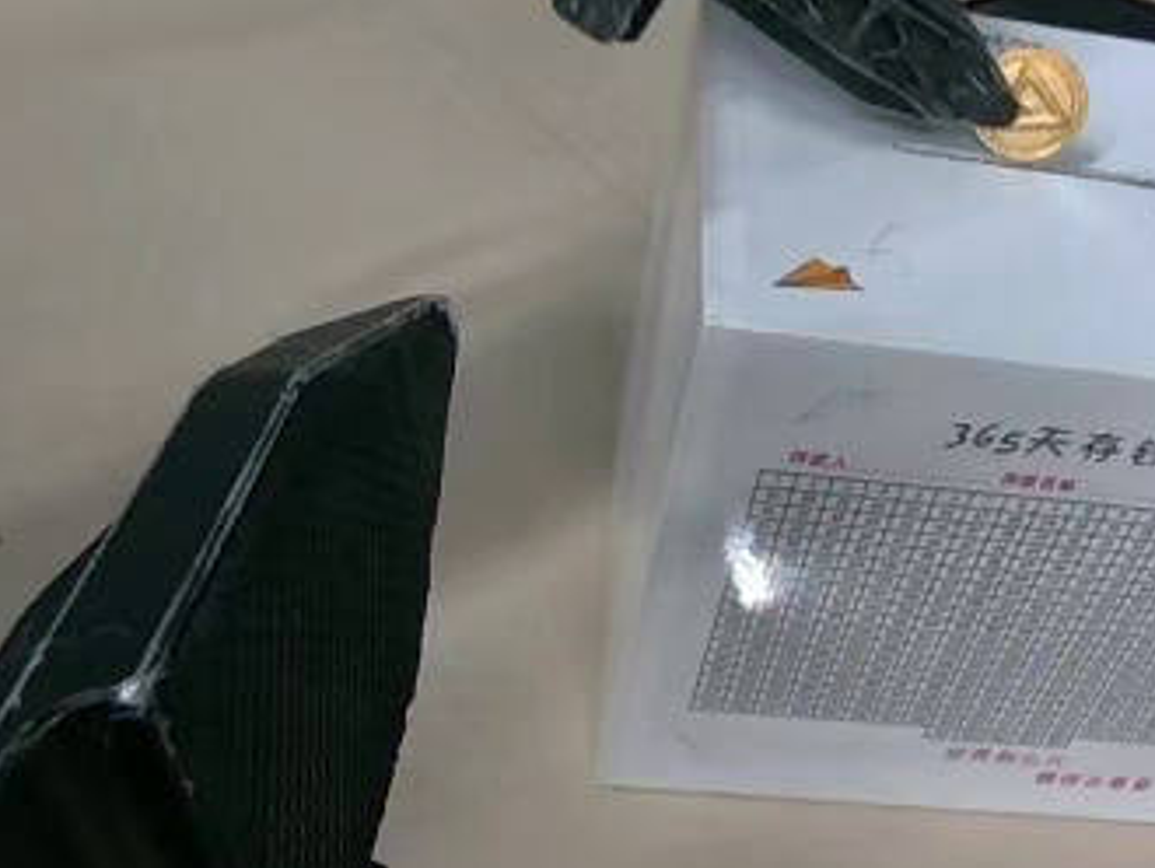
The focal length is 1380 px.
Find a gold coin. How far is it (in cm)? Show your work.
Location: (1034, 103)
Edge pixels: (1025, 162), (1052, 49)
Size in the image = sqrt((1052 - 1025)^2 + (162 - 49)^2) = 116 px
True size ≈ 2.4 cm
Depth = focal length * true size / size in the image = 1380 * 2.4 / 116 = 28.6 cm
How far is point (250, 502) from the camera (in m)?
0.070
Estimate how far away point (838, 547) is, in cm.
26.6
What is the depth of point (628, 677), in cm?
28.9
